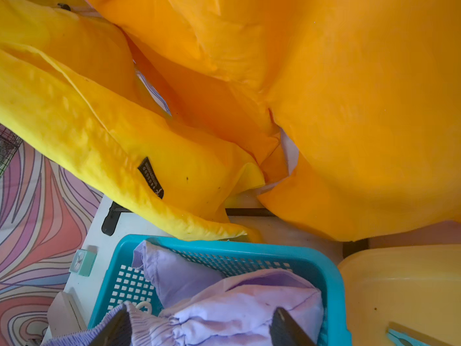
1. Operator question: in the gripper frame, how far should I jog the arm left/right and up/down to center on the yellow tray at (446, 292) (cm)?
25.2 centimetres right, then 9.7 centimetres down
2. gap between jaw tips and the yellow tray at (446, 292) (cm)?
28.8 centimetres
